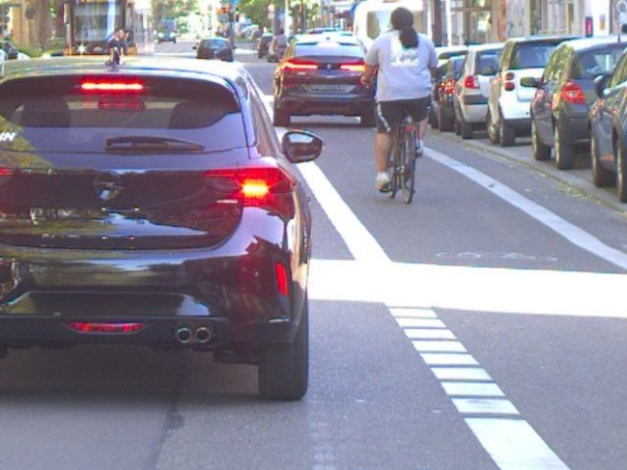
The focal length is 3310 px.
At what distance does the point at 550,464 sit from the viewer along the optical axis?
40.0 ft

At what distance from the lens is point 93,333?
13245 millimetres

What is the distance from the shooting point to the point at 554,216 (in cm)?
2972

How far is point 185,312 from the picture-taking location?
43.3 feet

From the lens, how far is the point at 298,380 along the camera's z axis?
13634mm

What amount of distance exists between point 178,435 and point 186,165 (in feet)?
3.94

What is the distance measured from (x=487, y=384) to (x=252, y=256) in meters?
2.10

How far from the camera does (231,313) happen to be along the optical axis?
13.3m

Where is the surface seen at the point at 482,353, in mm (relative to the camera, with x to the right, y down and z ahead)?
(837, 585, 16486)

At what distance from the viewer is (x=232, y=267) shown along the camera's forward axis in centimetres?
1333

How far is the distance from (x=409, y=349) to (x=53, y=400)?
339 cm

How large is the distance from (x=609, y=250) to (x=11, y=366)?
1226cm

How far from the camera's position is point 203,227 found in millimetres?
13248

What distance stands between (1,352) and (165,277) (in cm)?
95

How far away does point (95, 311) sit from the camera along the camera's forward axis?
13.2m

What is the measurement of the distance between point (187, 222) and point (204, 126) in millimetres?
434

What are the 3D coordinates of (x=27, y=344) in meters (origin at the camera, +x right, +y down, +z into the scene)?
(-1.15, 0.43, 13.29)

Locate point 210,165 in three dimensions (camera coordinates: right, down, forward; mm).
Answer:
(-417, -277, 13340)
